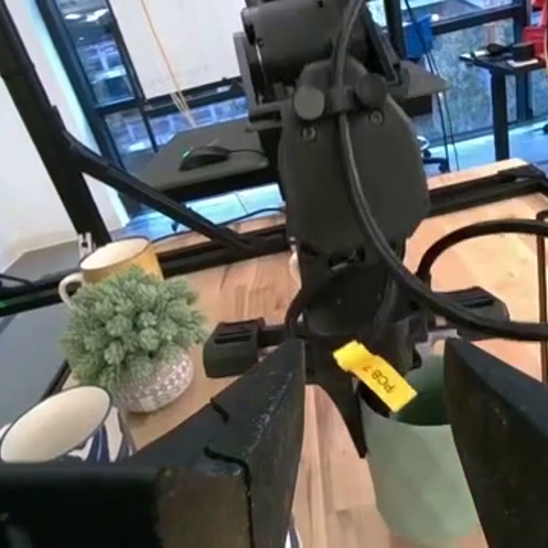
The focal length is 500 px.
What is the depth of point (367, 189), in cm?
20.9
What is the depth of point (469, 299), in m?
0.29
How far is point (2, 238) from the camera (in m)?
3.44
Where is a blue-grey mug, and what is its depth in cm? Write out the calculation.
Position in the image: (70, 428)
Edges: (9, 424), (125, 424)
Size in pixels = 125 − 9 = 116 px
Actual size ≈ 8.9 cm
Distance from the camera = focal length × actual size ÷ size in pixels = 500 × 8.9 ÷ 116 = 38.4 cm
